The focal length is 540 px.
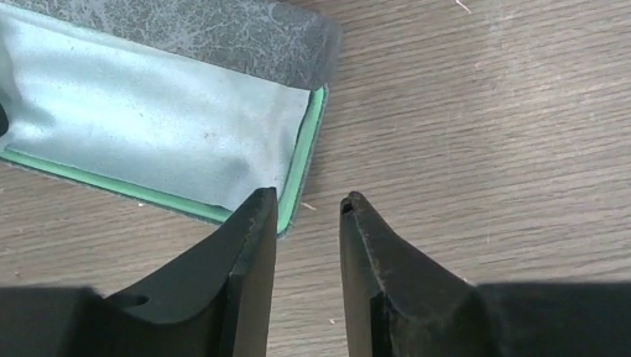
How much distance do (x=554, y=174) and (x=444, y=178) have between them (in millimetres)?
40

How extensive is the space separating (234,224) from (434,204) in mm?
110

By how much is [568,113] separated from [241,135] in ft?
0.392

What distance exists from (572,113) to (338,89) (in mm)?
85

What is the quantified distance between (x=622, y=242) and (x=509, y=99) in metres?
0.071

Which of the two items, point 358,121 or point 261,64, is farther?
point 358,121

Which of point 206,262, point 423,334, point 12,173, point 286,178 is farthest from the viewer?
point 12,173

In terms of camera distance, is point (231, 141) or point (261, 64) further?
point (231, 141)

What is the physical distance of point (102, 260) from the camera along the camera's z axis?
0.752 feet

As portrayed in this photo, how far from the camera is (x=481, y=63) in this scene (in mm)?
190

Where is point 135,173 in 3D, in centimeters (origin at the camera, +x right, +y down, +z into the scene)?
(-7.1, -0.2, 21.3)

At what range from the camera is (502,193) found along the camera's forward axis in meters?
0.203

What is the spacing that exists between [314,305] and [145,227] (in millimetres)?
77

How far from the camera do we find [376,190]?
208 mm

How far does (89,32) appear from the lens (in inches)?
7.54

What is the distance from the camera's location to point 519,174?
0.200 m

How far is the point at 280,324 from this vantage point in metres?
0.229

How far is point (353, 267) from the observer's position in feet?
0.342

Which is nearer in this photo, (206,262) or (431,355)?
(431,355)

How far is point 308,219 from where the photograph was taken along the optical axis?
0.702 feet

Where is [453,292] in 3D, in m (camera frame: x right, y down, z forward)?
(0.020, 0.017, 0.080)

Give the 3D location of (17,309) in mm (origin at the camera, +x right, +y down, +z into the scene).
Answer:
(-19, 8, 34)

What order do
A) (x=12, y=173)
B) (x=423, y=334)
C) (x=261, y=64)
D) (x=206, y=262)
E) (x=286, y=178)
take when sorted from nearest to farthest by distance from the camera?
(x=423, y=334)
(x=206, y=262)
(x=261, y=64)
(x=286, y=178)
(x=12, y=173)
